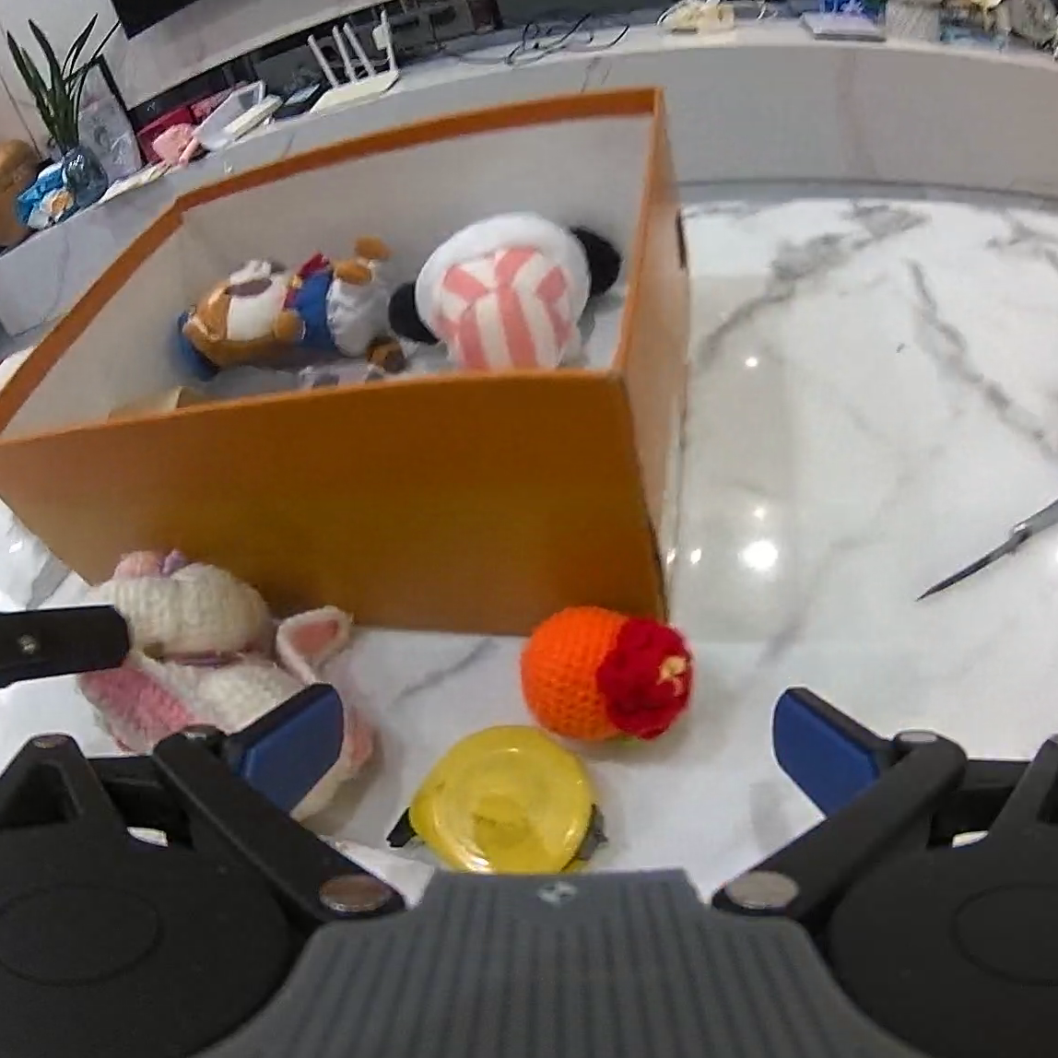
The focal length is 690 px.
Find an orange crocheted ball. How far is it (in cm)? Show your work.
Position in the image: (598, 673)
Edge pixels: (520, 675), (692, 675)
Size in pixels = 692 - 520 = 172 px
Physical size: about 4.9 cm
Depth = focal length * physical size / size in pixels = 690 * 4.9 / 172 = 19.7 cm
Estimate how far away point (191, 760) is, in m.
0.077
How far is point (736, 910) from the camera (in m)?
0.054
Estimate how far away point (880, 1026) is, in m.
0.036
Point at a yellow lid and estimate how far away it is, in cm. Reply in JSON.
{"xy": [501, 802], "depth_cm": 18.7}
